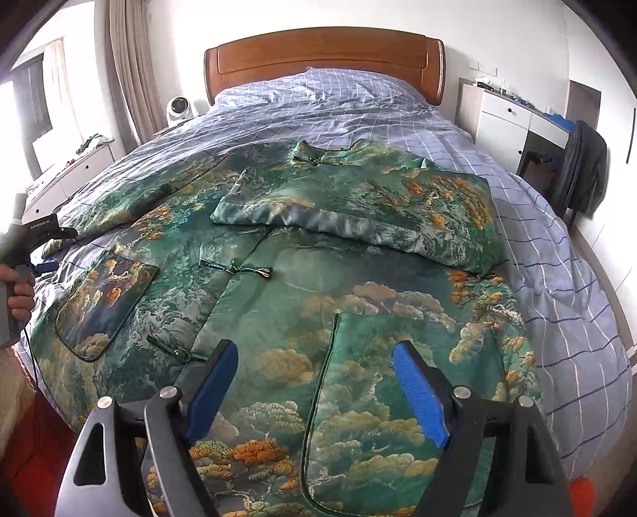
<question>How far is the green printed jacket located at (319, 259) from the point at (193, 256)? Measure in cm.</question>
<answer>13.1 cm</answer>
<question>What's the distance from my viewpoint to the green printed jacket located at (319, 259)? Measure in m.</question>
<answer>0.221 m</answer>
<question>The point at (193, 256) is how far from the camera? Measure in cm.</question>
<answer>23.3 cm</answer>
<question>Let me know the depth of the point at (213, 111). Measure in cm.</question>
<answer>119.4 cm</answer>
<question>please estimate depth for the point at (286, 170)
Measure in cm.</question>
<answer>34.2 cm</answer>
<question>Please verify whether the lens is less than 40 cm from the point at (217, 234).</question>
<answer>yes</answer>
